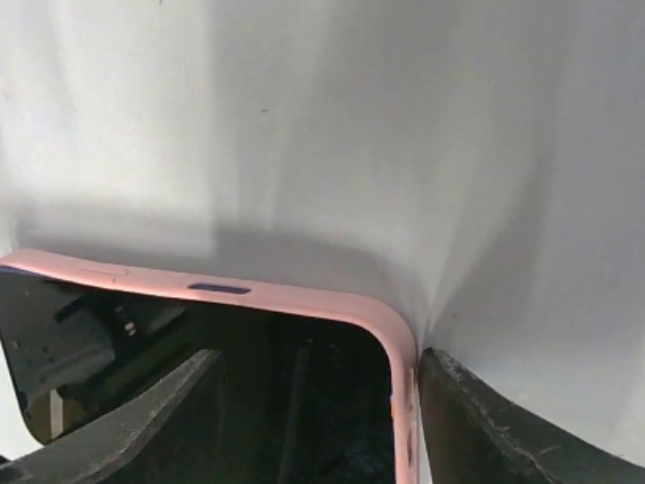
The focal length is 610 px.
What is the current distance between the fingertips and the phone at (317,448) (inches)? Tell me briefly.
Estimated at 1.2 in.
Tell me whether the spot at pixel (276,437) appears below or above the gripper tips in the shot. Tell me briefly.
The spot at pixel (276,437) appears below the gripper tips in the shot.
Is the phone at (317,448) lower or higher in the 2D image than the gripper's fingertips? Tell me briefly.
The phone at (317,448) is lower in the 2D image.
